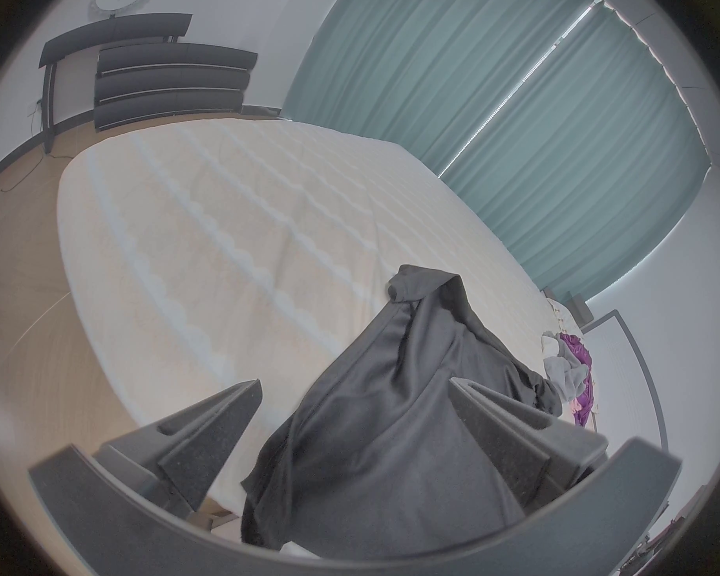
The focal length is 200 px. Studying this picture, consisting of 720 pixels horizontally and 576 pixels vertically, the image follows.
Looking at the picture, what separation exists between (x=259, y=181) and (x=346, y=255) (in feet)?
0.542

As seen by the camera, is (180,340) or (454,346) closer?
(180,340)

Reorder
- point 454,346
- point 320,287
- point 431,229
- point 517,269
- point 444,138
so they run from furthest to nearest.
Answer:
point 444,138 → point 517,269 → point 431,229 → point 454,346 → point 320,287

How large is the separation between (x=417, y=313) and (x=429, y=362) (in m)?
0.062

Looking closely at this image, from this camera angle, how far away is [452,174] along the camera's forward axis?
1322 mm

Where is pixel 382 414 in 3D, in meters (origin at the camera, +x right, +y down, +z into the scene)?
(0.020, 0.111, 0.161)

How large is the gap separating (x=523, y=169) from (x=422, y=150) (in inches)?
30.00

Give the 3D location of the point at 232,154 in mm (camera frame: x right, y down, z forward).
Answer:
(-198, -208, 247)

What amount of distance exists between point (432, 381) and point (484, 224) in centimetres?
114.9

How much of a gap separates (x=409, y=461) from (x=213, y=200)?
337 millimetres

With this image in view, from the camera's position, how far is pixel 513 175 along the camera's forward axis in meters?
1.118

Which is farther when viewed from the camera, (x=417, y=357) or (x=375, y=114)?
(x=375, y=114)

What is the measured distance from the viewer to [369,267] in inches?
10.43

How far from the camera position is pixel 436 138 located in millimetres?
1234

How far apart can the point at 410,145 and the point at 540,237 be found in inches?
48.68

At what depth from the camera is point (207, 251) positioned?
0.158m

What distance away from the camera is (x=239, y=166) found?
0.242m

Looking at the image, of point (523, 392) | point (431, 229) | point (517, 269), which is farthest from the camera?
point (517, 269)

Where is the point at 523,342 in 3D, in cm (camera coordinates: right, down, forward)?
(44.2, 14.8, 45.0)

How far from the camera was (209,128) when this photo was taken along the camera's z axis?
9.85 inches

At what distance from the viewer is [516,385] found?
0.998 ft

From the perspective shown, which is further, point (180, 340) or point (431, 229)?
point (431, 229)

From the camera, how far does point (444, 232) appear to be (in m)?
0.523
